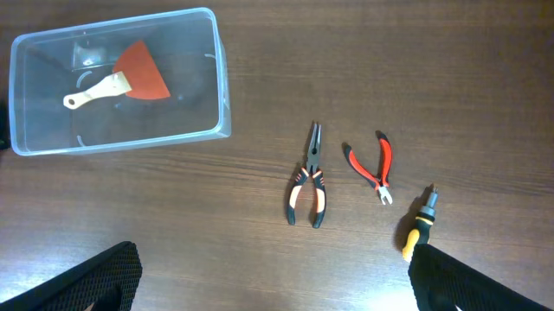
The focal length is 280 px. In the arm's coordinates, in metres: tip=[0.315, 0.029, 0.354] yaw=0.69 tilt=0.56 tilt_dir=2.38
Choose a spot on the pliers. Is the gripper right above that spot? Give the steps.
Pliers: pixel (308, 171)
Spot straight below the gripper: (292, 205)
Error right in the picture ≈ 0.027 m
Error up in the picture ≈ 0.053 m
Picture right, in the arm's axes = (cos(yaw), sin(yaw)) = (cos(0.69), sin(0.69)) = (0.771, 0.637)
Picture up, in the arm's axes = (-sin(yaw), cos(yaw)) = (-0.637, 0.771)
Move = error right * picture right + error up * picture up = 0.027 * (0.771, 0.637) + 0.053 * (-0.637, 0.771) = (-0.013, 0.058) m
Goal = tip + move = (0.315, 0.029) + (-0.013, 0.058) = (0.302, 0.087) m
Distance to move = sqrt((-0.013)^2 + 0.058^2) = 0.059 m
Lined up (within 0.02 m)? 0.059 >= 0.02, so no
